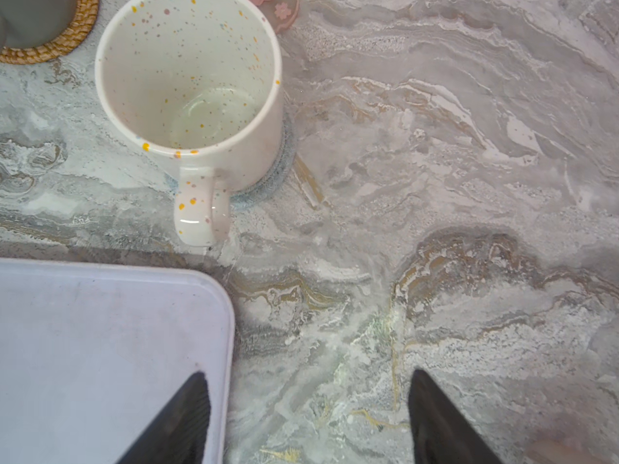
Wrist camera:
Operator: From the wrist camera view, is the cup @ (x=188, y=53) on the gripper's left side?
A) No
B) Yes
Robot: B
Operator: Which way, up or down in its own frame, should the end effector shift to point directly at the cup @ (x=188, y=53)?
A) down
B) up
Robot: B
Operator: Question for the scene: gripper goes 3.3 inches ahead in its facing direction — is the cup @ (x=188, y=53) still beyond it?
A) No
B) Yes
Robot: B
